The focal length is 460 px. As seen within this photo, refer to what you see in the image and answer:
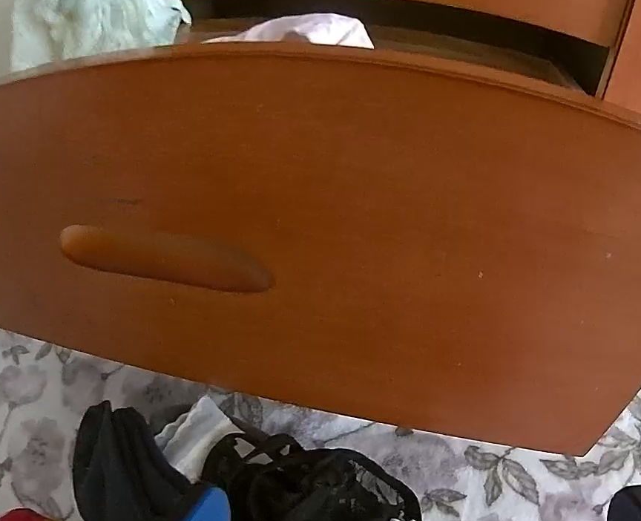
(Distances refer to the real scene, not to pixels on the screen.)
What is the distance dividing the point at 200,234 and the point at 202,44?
62 mm

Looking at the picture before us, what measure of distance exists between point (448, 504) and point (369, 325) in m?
0.19

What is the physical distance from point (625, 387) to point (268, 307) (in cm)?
13.6

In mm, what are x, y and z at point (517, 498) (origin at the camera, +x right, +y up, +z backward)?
(134, -163, -263)

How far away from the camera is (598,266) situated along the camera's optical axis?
115 mm

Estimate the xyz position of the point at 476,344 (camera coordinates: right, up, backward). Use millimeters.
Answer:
(53, -28, -146)

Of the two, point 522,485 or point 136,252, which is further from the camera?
point 522,485

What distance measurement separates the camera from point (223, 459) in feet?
0.73

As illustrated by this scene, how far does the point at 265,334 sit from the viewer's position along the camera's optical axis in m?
0.17

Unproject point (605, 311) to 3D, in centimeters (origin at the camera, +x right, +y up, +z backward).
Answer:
(8.8, -1.3, -12.2)

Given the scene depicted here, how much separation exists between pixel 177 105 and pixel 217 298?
0.07 metres

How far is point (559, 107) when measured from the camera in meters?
0.10

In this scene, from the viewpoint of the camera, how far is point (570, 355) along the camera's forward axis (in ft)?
0.45

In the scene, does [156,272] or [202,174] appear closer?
[202,174]

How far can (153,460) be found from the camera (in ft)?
0.68

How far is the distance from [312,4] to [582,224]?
38.2 centimetres

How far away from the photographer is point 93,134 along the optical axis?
5.42 inches

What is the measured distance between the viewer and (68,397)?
0.34 metres

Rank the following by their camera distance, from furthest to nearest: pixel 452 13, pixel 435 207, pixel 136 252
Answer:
pixel 452 13, pixel 136 252, pixel 435 207

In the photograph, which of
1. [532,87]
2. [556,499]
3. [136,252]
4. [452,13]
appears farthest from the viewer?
[452,13]

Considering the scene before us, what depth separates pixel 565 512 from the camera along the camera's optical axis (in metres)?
0.25

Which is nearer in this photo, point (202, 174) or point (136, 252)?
point (202, 174)
